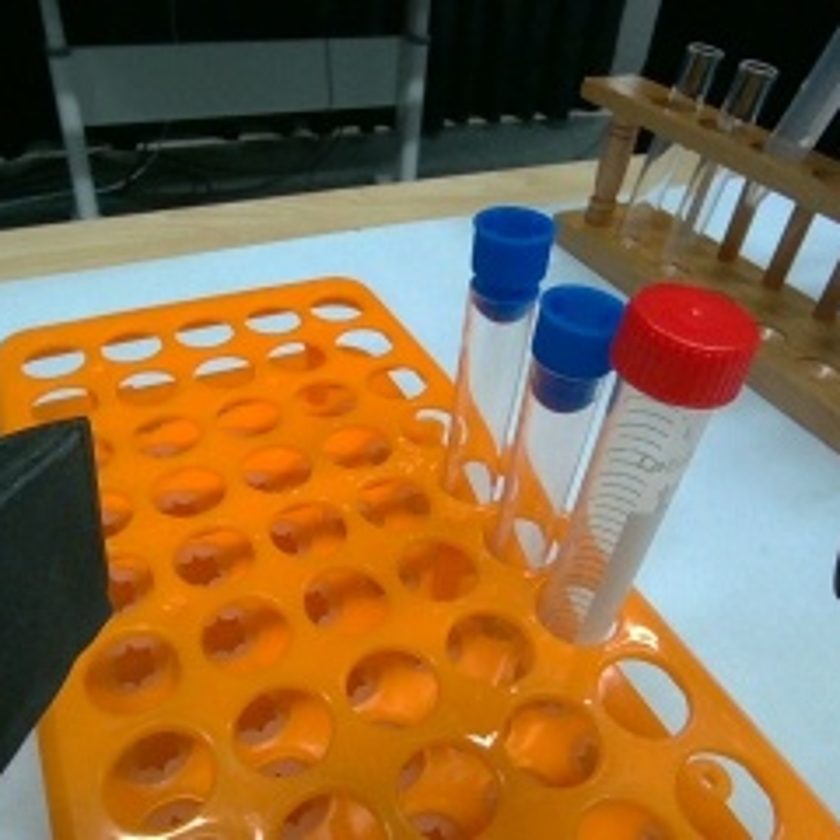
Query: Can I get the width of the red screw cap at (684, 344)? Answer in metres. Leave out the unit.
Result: 0.019
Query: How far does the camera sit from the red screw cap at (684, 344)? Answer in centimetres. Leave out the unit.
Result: 11.2
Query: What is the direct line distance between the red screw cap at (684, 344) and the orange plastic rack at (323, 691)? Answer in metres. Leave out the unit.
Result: 0.091
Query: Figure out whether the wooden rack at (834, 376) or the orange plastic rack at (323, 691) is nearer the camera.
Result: orange plastic rack
